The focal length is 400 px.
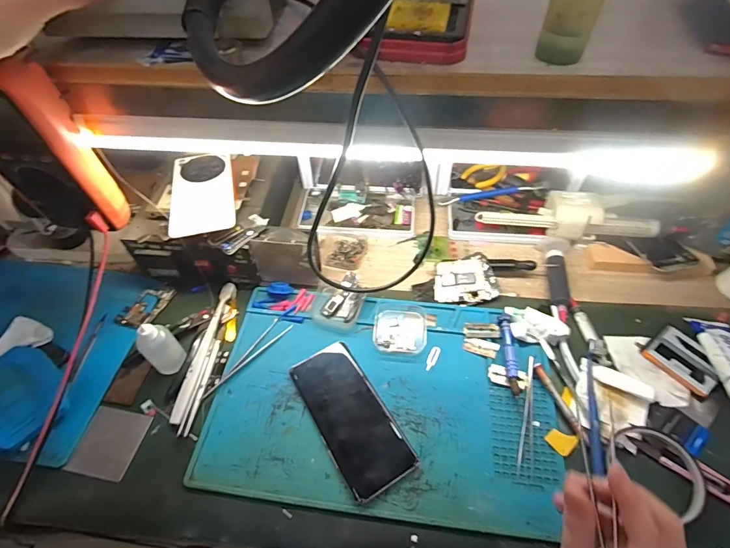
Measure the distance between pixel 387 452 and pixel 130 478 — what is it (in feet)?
0.87

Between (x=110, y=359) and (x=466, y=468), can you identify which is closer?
(x=466, y=468)

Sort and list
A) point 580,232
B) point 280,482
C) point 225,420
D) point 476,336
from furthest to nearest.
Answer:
point 580,232, point 476,336, point 225,420, point 280,482

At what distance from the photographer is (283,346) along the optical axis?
49.4 cm

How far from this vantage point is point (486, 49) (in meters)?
0.32

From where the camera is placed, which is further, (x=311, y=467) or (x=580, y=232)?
(x=580, y=232)

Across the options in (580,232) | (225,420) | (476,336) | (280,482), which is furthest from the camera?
(580,232)

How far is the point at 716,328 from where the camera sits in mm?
477

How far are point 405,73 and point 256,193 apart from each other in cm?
29.6

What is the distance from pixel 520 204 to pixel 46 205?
610 mm

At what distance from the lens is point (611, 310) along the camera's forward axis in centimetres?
52.6

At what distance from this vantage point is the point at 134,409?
45.4cm

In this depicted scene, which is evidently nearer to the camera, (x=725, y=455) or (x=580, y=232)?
(x=725, y=455)

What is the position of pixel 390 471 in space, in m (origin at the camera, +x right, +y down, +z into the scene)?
(0.026, 0.196, 0.396)

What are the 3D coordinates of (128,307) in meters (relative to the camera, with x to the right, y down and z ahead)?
(-0.316, 0.045, 0.533)

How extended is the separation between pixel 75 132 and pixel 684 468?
2.198 ft

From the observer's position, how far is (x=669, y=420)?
0.43 meters

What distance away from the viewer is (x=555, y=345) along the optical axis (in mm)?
488

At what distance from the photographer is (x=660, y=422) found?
0.42 m

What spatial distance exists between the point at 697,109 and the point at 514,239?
0.941 feet

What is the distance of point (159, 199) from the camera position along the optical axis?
20.04 inches

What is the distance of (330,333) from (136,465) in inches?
9.68

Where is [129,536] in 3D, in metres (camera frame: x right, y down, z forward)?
(-0.224, 0.249, 0.379)
